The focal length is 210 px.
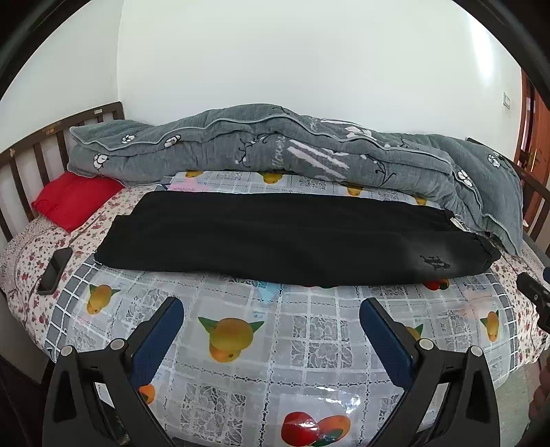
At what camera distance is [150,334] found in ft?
0.237

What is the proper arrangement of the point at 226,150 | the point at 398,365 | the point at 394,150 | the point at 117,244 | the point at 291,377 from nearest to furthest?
1. the point at 398,365
2. the point at 291,377
3. the point at 117,244
4. the point at 394,150
5. the point at 226,150

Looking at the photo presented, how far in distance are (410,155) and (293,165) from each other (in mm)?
358

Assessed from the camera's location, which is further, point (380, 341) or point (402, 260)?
point (402, 260)

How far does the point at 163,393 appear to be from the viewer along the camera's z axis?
0.583ft

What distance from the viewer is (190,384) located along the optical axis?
193 millimetres

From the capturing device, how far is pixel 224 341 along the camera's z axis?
240mm

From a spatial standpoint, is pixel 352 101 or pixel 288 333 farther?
pixel 352 101

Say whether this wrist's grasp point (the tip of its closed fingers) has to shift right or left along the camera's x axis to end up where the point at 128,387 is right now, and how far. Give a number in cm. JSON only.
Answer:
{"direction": "left", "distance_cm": 4.5}

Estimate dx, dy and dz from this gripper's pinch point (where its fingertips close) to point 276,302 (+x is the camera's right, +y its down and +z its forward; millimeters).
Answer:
(7, 56, 160)

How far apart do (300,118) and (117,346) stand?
2.213 ft

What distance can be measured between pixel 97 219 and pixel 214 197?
36.1 cm

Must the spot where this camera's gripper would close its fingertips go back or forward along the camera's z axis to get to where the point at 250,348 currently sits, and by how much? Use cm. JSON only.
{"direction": "forward", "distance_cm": 10.5}

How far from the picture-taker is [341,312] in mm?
278

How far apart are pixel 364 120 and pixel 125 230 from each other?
2.926ft

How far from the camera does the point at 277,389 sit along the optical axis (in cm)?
19.8

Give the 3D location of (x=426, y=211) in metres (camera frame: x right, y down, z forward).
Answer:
(0.456, -0.079, 0.499)

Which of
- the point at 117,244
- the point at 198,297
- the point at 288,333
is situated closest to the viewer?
the point at 288,333

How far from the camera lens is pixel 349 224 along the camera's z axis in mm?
437

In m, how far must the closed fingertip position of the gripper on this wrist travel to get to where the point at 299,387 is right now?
0.156

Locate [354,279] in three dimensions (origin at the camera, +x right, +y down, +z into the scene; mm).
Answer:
(128, 64, 306)

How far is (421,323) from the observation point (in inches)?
9.76

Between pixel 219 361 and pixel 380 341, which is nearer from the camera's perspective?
pixel 380 341

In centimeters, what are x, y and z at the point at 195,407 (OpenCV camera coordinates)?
(-8.7, 19.4, 17.2)

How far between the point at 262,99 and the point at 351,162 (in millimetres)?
475

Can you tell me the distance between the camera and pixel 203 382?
0.197 m

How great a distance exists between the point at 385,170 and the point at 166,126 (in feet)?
2.421
